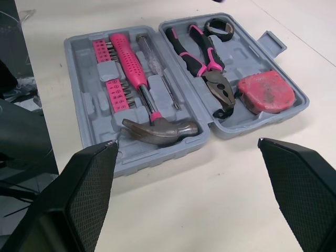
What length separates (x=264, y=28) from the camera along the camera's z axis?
345mm

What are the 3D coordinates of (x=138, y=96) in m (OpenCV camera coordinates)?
(-0.035, -0.038, 0.237)

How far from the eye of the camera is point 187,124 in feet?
0.689

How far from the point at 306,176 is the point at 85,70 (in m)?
0.256

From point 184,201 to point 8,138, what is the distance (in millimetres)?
295

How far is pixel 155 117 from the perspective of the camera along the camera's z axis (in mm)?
211

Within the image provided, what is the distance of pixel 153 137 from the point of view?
0.634 feet

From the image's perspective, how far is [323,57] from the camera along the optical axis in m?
0.312

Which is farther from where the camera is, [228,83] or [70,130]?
[228,83]

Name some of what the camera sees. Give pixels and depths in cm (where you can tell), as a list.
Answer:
- pink-handled driver (129, 58): 25.0 cm
- hammer (157, 129): 19.8 cm
- red tape measure (265, 91): 23.3 cm
- pliers (208, 58): 26.5 cm
- tool case (244, 54): 28.2 cm
- dark ring (226, 36)

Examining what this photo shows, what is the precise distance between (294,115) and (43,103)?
28.5cm

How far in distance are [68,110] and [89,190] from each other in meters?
0.186

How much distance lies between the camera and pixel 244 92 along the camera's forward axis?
234 mm

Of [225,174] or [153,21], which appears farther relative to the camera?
[153,21]

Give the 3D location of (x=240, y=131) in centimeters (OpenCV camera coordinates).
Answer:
(7.1, 0.2, 20.6)

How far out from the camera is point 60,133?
210mm

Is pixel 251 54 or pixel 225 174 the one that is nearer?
pixel 225 174

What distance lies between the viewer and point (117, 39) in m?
0.273
